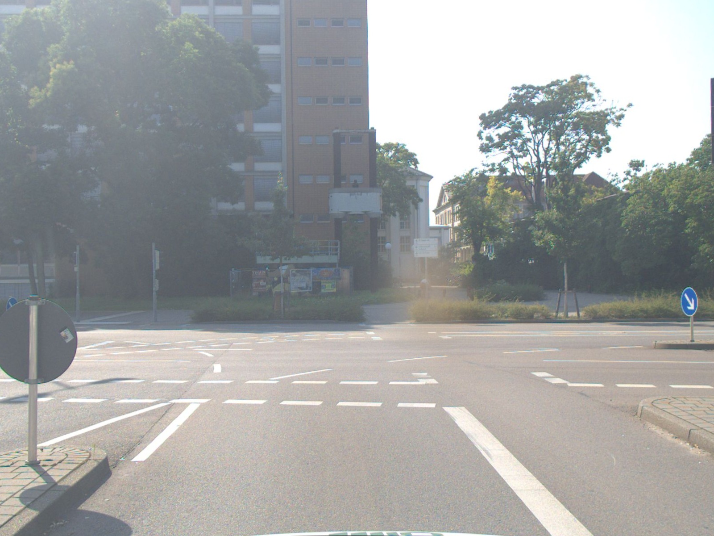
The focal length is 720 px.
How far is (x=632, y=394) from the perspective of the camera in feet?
29.4

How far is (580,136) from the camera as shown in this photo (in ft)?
209

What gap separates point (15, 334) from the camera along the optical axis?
17.1 feet

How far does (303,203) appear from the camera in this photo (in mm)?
69565

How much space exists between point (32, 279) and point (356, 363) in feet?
128

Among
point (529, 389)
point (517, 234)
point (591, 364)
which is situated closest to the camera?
point (529, 389)

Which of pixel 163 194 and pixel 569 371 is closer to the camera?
pixel 569 371

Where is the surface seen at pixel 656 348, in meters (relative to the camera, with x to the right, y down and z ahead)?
(6.49, 1.65, 15.70)

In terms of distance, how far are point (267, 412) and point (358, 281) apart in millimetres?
44118

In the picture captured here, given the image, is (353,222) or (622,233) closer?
(622,233)

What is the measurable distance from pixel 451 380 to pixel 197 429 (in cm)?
401

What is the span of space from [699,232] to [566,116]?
1125 inches

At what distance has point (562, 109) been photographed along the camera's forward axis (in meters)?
55.1

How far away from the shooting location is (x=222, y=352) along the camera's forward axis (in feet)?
53.9

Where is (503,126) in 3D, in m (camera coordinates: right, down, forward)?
(12.68, -11.63, 62.43)

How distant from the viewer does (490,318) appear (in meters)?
29.8

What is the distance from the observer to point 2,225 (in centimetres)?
3780

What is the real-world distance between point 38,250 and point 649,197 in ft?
108

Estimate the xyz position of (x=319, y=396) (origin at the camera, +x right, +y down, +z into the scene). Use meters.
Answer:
(-0.48, 1.54, 9.09)

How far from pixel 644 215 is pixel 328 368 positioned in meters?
28.1

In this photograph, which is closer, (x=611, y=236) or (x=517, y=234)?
(x=611, y=236)

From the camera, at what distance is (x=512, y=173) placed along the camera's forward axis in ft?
207

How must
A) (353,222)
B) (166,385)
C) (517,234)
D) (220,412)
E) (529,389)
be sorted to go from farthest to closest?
(517,234) → (353,222) → (166,385) → (529,389) → (220,412)
